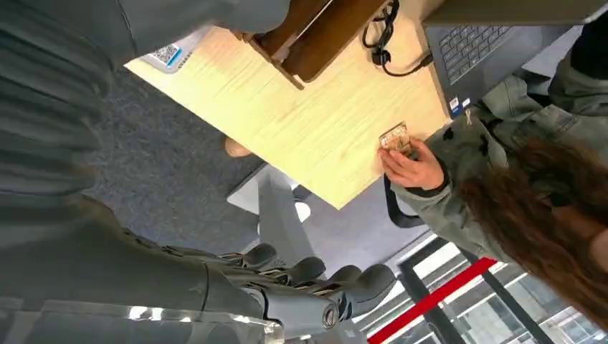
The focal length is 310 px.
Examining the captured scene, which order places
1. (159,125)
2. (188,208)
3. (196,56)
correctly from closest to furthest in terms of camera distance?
(196,56), (159,125), (188,208)

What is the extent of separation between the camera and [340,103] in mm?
460

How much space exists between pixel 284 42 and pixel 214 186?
1.336 m

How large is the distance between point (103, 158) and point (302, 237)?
0.862m

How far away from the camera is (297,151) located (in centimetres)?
49.3

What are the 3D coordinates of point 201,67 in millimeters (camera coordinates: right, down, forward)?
(-115, -119, 343)

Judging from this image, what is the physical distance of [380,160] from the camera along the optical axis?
1.959 ft

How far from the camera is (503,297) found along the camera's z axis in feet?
6.827

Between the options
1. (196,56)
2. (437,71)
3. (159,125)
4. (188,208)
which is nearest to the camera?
(196,56)

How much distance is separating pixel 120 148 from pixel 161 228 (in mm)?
527

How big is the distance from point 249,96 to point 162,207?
1.273 meters

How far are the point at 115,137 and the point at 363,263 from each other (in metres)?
2.127

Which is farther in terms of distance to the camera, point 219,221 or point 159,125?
point 219,221

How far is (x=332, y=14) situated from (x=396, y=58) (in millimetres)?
206

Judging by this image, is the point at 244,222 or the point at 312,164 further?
the point at 244,222

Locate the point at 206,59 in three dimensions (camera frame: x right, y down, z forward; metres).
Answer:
(-0.107, -0.127, 0.340)

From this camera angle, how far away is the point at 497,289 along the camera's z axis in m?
2.121

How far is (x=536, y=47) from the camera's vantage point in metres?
0.507

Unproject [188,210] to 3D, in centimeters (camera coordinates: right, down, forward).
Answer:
(-57.7, 18.0, 154.7)

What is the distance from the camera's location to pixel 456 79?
0.491 m

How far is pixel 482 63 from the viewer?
487mm

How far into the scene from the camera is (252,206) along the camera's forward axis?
1.606 m
